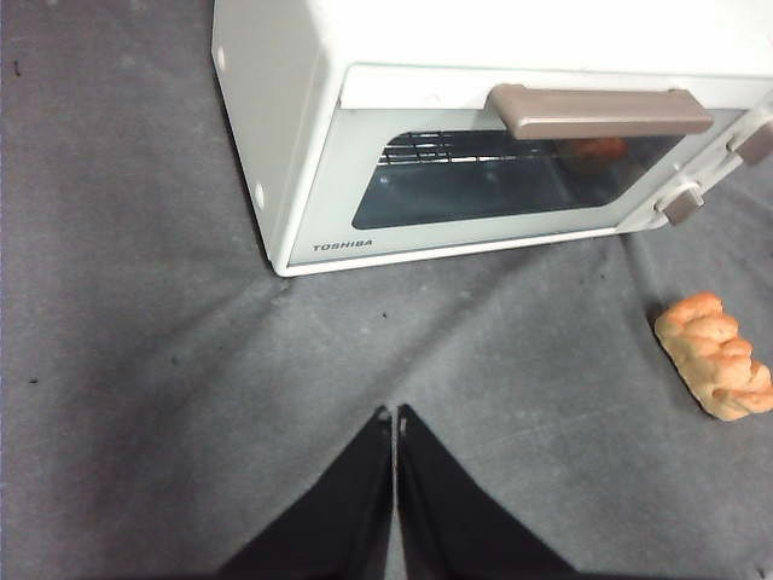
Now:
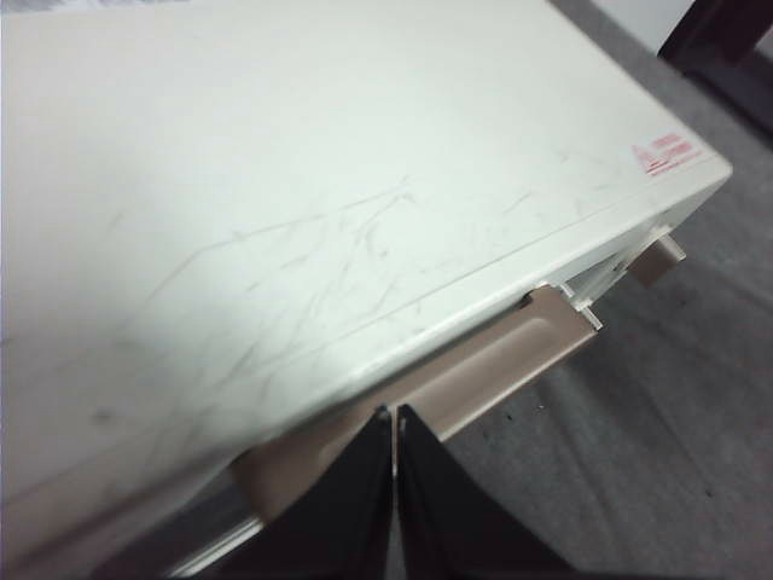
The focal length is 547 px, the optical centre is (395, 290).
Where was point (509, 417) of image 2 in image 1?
[604, 277]
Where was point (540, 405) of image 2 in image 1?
[631, 278]
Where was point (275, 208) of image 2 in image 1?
out of view
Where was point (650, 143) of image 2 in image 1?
out of view
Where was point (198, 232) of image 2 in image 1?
out of view
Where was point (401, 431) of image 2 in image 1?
on the gripper
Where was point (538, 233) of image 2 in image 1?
[692, 47]
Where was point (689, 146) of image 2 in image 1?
out of view
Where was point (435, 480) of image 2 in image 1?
on the gripper
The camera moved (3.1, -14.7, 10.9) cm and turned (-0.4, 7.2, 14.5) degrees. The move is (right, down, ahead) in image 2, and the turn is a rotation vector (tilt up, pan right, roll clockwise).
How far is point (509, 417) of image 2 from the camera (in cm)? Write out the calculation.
Same point in image 1: (604, 277)
Lens distortion: small
With the camera's turn undone = (604, 277) rotated by (0.4, -7.2, -14.5) degrees = (519, 232)
Shift in y = 232 - 417 = -185 px
Pixels from centre = 232 - 290 = -58 px
Depth = (focal length × move down - pixels from centre × move ahead) / shift = (547 × (-14.7) - (-58) × 10.9) / (-185) = (-8040.9 - (-632.2)) / (-185) = -7408.7 / (-185) = 40.0 cm
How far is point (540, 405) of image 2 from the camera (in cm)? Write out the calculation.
Same point in image 1: (631, 278)
Lens distortion: small
With the camera's turn undone = (631, 278) rotated by (0.4, -7.2, -14.5) degrees = (544, 227)
Shift in y = 227 - 405 = -178 px
Pixels from centre = 227 - 290 = -63 px
Depth = (focal length × move down - pixels from centre × move ahead) / shift = (547 × (-14.7) - (-63) × 10.9) / (-178) = (-8040.9 - (-686.7)) / (-178) = -7354.2 / (-178) = 41.3 cm
